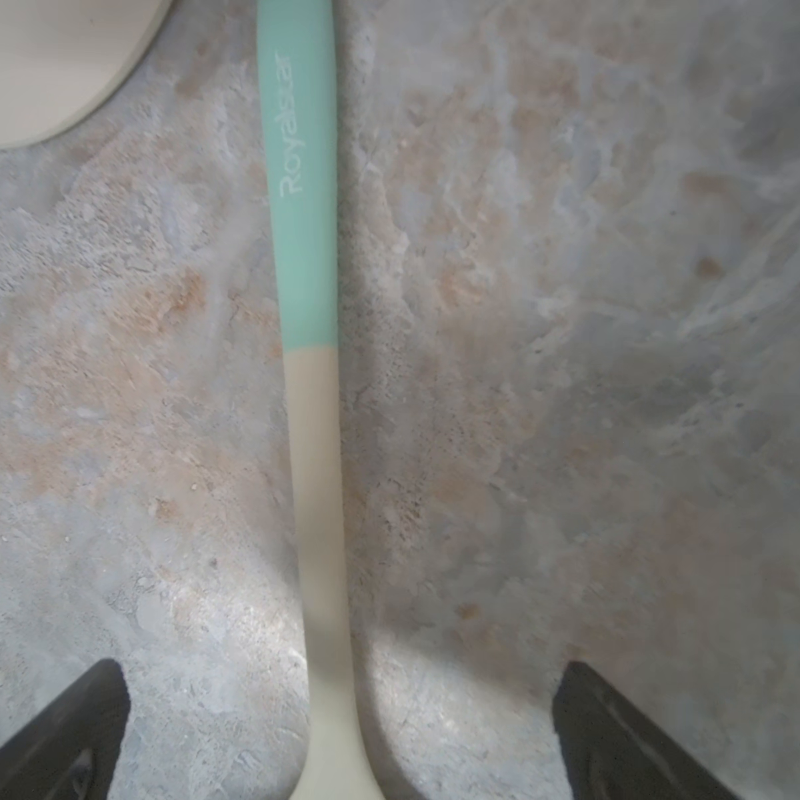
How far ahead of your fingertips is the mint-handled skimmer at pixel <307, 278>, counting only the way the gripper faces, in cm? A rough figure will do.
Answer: Close to 6 cm.
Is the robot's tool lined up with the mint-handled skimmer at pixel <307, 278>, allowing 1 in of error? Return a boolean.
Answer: false
